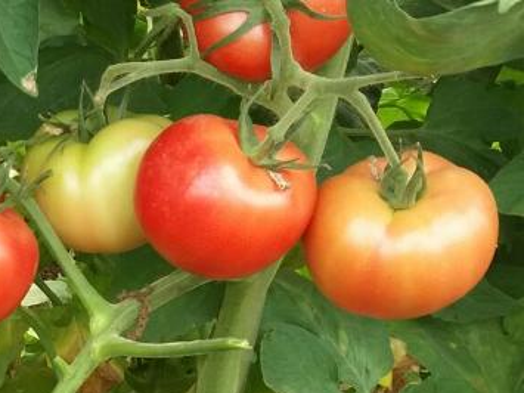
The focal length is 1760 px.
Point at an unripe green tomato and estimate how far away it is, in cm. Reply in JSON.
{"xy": [93, 183], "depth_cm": 77.2}
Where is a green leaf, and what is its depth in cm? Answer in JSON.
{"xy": [325, 362], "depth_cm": 82.3}
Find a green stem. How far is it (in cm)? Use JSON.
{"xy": [229, 364], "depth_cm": 82.9}
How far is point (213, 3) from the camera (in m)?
0.743
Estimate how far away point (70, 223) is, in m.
0.782
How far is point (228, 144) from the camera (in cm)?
73.3
